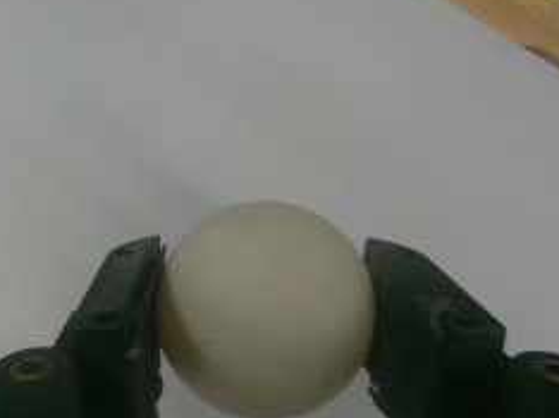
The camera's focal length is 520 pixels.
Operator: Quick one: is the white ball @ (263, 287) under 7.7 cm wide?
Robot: yes
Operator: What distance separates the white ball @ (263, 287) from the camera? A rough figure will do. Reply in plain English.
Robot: The camera depth at the white ball @ (263, 287) is 8 cm.
